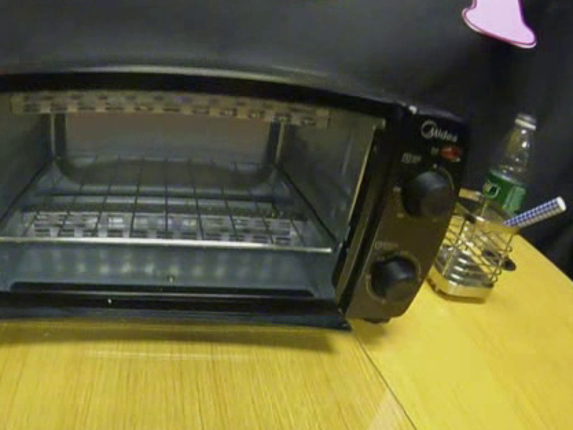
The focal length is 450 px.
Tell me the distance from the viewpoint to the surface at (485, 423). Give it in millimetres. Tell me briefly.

Maybe 254 millimetres.

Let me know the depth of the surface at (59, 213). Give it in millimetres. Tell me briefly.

I'd estimate 327 millimetres.

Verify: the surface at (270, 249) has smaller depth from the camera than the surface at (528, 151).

yes

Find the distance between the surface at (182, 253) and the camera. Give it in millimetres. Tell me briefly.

The depth is 301 millimetres.

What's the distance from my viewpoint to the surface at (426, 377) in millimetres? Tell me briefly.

That's 292 millimetres.

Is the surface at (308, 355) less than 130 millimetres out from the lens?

no

